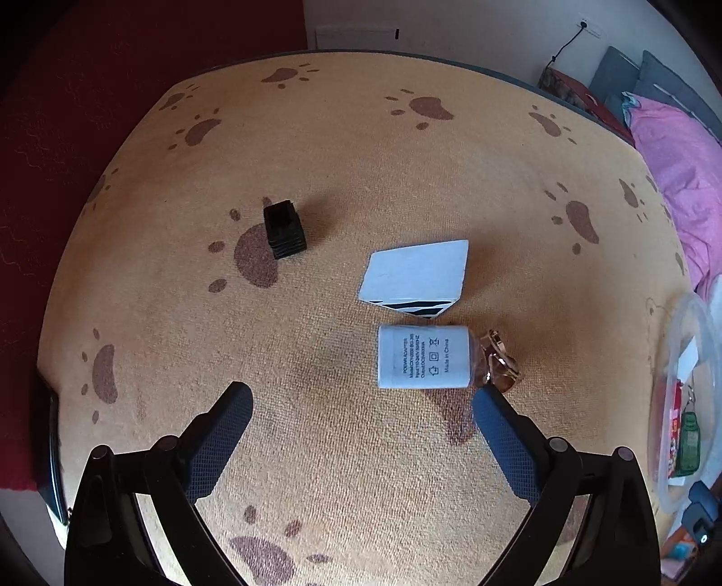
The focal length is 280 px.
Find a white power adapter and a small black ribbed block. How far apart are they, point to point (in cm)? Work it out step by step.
White power adapter: at (423, 363), depth ≈ 12.1 cm
Small black ribbed block: at (284, 229), depth ≈ 13.9 cm
Offset across the image ≈ 9.5 cm
Depth offset = 13.9 - 12.1 = 1.8 cm
Distance = sqrt(offset across the image^2 + depth offset^2) = sqrt(9.5^2 + 1.8^2) = 9.7 cm
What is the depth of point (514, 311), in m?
0.15
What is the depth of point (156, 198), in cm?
17.6
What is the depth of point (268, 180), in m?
0.18
